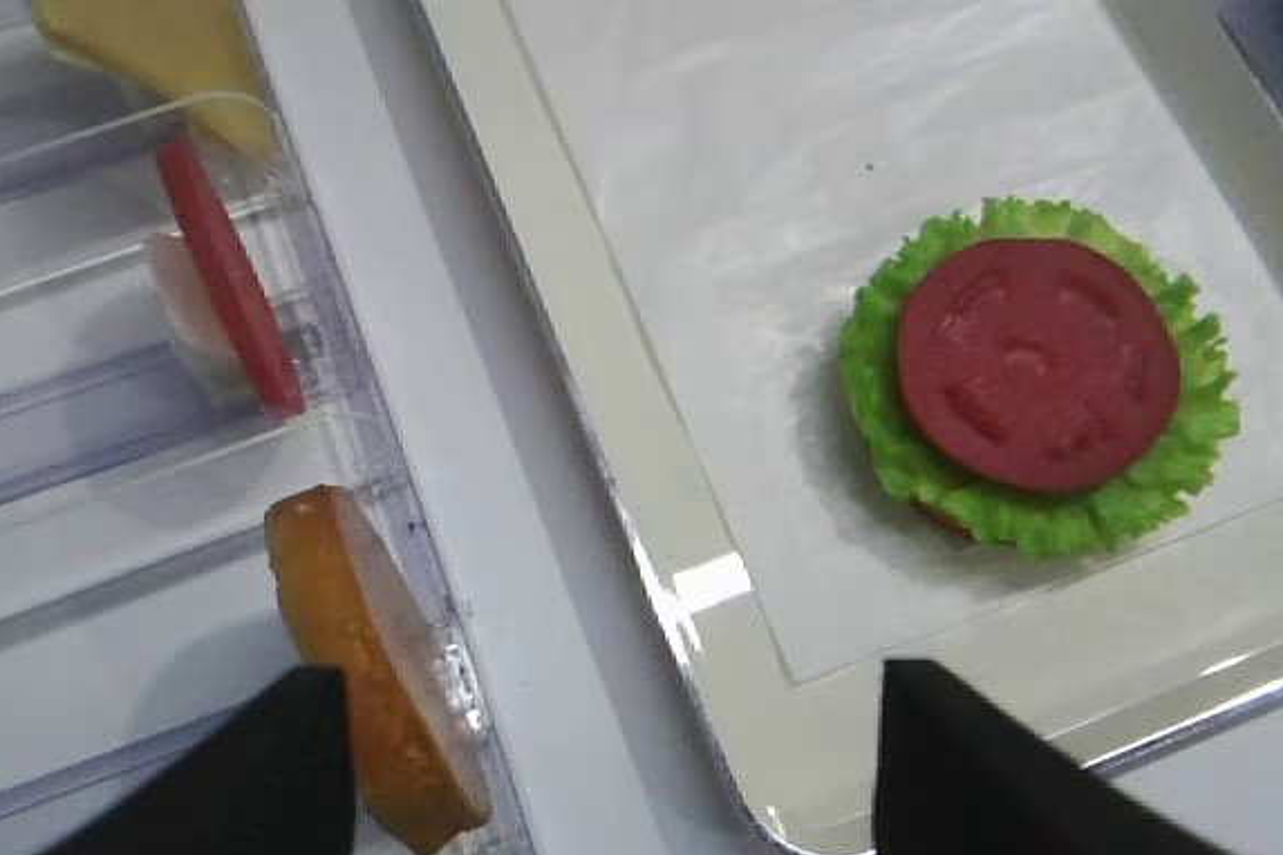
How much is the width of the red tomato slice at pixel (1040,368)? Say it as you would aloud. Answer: eight centimetres
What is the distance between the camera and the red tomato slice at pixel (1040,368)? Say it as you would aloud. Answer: thirty-three centimetres
